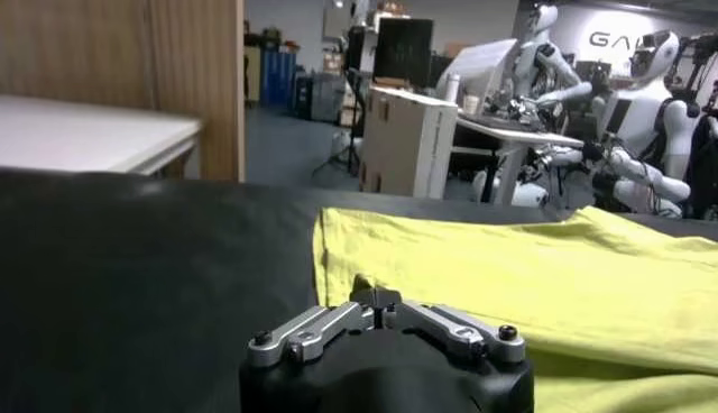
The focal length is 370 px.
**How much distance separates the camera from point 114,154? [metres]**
0.606 m

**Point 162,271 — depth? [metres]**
0.301 m

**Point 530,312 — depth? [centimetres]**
30.4 cm

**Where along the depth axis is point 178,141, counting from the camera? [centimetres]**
83.3 cm

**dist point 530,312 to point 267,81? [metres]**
7.754 m

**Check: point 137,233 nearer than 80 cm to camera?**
yes

